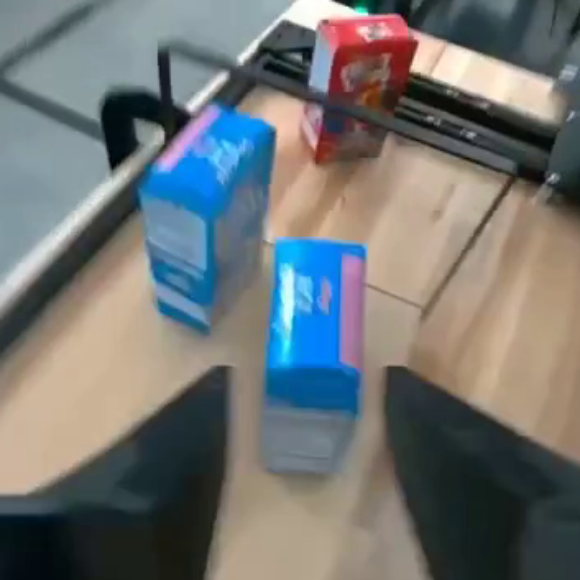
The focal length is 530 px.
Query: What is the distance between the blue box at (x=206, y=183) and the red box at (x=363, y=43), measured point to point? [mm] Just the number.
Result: 237
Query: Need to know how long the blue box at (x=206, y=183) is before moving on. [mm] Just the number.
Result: 130
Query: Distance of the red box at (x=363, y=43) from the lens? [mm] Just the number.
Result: 407
